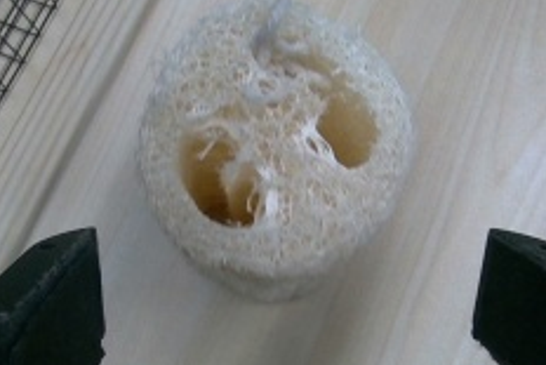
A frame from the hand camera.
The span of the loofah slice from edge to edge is 6.0 centimetres.
